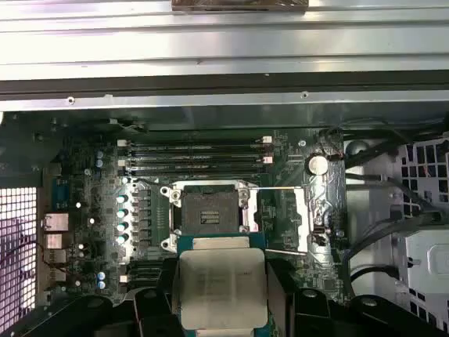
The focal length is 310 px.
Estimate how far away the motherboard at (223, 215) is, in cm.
31.1
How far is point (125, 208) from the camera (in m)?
0.326
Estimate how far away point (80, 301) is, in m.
0.109
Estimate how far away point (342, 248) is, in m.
0.313
